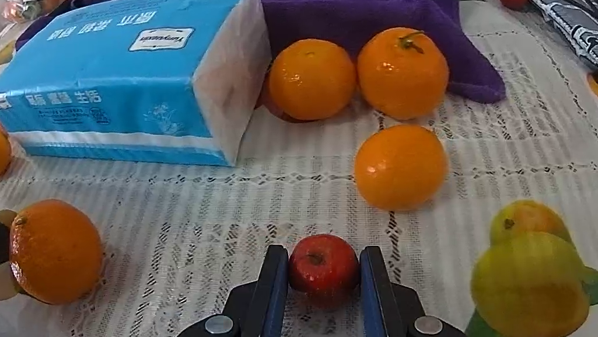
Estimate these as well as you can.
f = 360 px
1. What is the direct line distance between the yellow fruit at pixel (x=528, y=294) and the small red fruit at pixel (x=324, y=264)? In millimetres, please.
78mm
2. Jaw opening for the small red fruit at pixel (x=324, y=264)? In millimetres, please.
23mm
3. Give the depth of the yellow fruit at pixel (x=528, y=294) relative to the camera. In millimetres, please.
112mm
